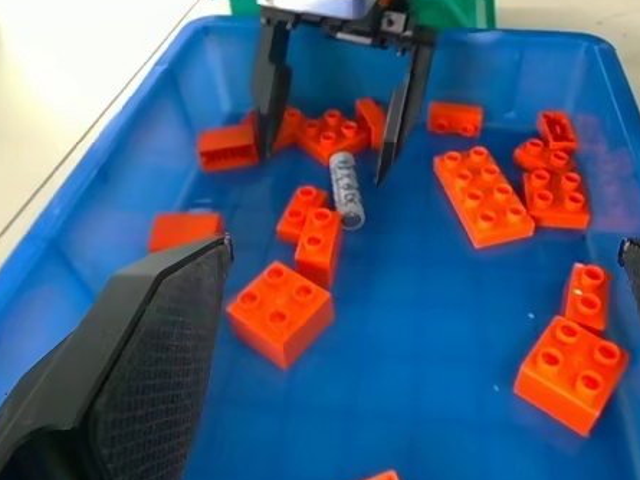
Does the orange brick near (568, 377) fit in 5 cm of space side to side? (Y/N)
Y

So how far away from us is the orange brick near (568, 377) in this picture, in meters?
0.198

